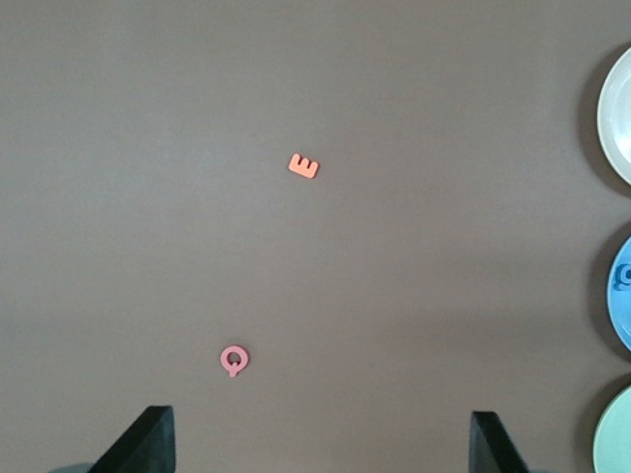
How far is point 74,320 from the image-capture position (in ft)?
2.102

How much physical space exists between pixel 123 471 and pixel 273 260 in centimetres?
50.2

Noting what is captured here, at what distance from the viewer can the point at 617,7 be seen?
0.581 metres

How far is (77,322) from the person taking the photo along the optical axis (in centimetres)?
64.1

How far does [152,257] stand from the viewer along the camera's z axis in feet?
2.069

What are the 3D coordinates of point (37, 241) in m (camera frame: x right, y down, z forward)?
(-0.338, 0.006, 0.638)

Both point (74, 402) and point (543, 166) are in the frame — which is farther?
point (74, 402)

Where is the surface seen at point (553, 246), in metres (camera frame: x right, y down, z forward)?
(0.294, 0.012, 0.599)

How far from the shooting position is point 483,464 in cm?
13.0

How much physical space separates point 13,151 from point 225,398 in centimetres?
39.4

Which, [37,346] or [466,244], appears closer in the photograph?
[466,244]

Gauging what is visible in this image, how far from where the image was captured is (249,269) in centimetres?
62.4

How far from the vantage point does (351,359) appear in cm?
62.2

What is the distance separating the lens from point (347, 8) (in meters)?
0.600

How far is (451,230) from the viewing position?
1.988ft

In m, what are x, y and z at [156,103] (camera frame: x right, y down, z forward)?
(-0.189, -0.160, 0.620)

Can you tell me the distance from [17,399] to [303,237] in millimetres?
411

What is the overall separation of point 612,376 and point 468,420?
191 millimetres

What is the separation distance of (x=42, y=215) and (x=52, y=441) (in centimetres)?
28.3

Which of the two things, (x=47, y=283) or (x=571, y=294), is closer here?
(x=571, y=294)

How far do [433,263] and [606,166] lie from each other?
244 mm
